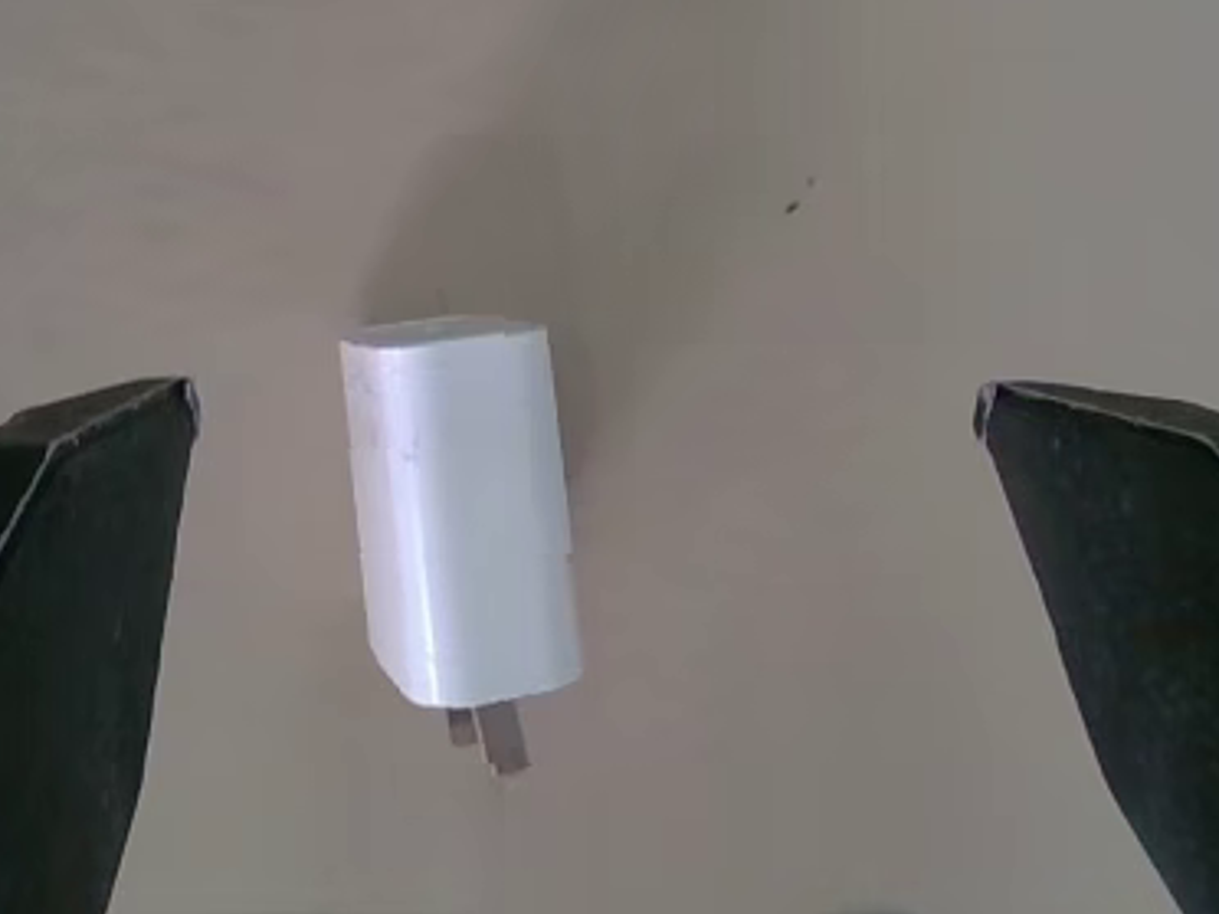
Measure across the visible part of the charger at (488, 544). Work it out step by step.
Actual size ≈ 2.7 cm
Opposite edges: (362, 558), (571, 535)
Size in pixels = √((571 - 362)² + (558 - 535)²) = 210 px
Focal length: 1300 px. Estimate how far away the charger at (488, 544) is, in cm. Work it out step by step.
Distance = focal length · actual size / size in pixels = 1300 · 2.7 / 210 = 16.7 cm
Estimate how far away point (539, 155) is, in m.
0.20
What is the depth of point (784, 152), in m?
0.21
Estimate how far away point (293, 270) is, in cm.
18.9
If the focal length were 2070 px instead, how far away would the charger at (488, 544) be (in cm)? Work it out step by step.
Distance = focal length · actual size / size in pixels = 2070 · 2.7 / 210 = 26.6 cm
